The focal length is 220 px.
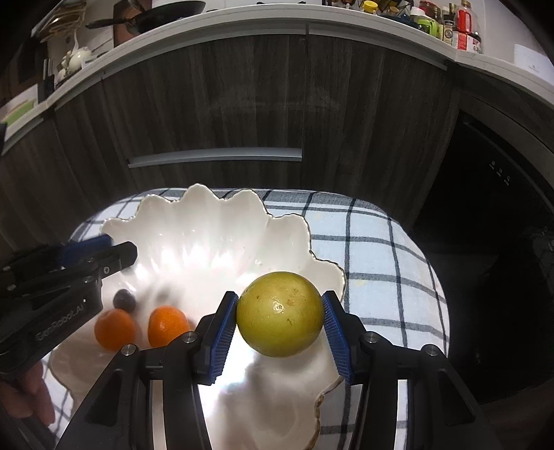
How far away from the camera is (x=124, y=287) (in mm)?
200

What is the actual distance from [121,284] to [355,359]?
0.252 m

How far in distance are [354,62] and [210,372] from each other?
0.557m

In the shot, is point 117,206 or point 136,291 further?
point 117,206

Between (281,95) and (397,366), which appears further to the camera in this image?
(281,95)

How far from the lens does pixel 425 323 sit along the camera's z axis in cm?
17.3

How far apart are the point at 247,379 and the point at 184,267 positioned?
0.467 feet

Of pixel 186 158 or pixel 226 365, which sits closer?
pixel 226 365

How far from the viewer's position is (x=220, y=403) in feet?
0.427

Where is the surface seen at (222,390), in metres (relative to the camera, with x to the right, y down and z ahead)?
(-0.047, 0.140, 0.139)

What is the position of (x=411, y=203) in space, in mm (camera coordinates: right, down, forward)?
(450, -78, 621)

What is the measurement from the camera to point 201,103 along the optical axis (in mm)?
469

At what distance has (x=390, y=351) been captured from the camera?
0.060m

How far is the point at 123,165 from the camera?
602mm

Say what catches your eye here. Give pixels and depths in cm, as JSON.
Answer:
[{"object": "checked cloth", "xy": [375, 249], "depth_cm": 24.6}, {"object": "yellow-green fruit", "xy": [279, 313], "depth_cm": 9.1}]

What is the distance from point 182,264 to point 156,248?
0.125 ft

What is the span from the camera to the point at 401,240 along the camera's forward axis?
0.839ft

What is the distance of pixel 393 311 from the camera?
18.8 cm
